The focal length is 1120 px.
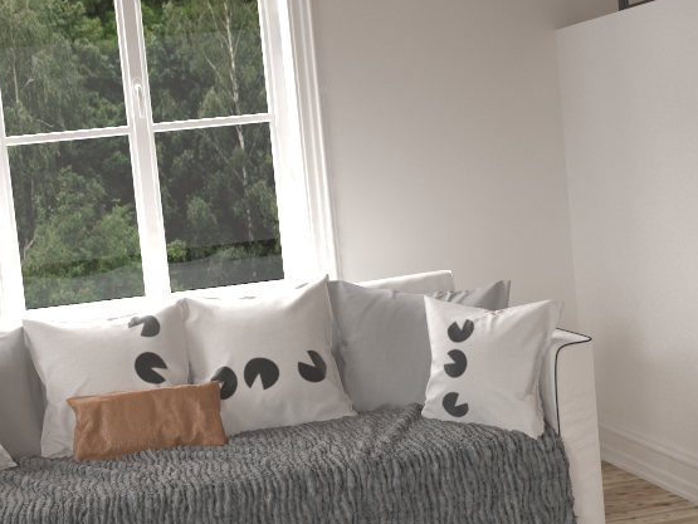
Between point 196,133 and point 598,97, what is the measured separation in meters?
1.38

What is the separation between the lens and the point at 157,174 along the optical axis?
3899 millimetres

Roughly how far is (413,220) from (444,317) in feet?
3.23

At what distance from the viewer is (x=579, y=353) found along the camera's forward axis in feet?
9.50

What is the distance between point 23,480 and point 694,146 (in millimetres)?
2108

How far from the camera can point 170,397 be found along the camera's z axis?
9.61ft

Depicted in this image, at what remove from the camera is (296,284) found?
13.3 ft

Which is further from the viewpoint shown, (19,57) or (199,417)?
(19,57)

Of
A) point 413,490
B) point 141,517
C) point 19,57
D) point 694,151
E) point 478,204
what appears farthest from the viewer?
point 478,204

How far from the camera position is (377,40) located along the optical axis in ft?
12.8

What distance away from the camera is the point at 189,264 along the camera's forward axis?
3967 millimetres

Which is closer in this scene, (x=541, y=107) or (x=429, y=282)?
(x=429, y=282)

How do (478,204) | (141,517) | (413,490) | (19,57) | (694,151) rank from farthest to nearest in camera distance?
(478,204) > (19,57) > (694,151) > (413,490) > (141,517)

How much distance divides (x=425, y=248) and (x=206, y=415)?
1320mm

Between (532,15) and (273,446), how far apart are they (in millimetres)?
1978

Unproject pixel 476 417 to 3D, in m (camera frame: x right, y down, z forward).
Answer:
(0.33, 0.41, 2.96)

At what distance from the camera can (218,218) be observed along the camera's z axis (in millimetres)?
3985

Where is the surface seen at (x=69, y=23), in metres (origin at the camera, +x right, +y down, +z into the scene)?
(-0.97, -0.83, 3.79)

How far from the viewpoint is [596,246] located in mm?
3975

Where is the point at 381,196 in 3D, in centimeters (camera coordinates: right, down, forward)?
(11, -23, 393)

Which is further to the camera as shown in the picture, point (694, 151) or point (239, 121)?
point (239, 121)

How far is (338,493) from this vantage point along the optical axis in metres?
2.71

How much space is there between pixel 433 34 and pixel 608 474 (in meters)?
1.62
